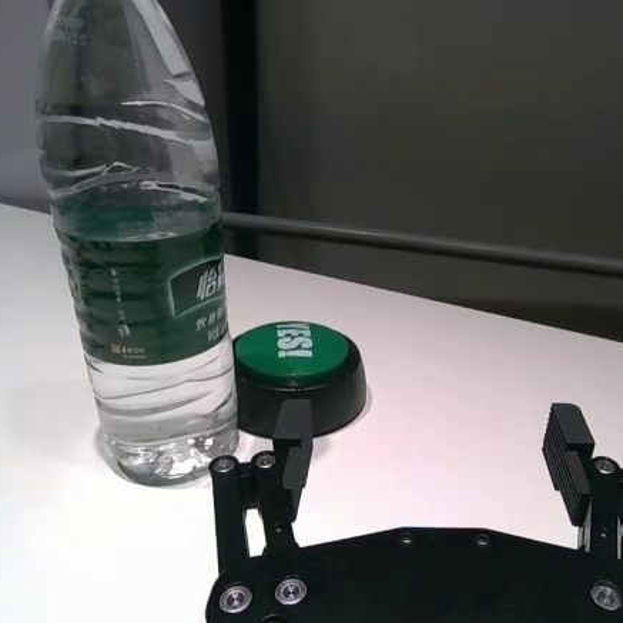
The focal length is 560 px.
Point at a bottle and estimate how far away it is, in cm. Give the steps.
Pixel: (124, 131)
Edges: (62, 248), (220, 228)
Apparent size = sqrt((220 - 62)^2 + (248 - 228)^2) = 159 px
True size ≈ 5.3 cm
Distance from the camera = focal length * true size / apparent size = 560 * 5.3 / 159 = 18.7 cm
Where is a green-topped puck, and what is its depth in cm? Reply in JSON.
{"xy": [290, 359], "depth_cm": 27.3}
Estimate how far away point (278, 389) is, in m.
0.263
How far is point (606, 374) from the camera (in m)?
0.372
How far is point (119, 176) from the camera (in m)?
0.176
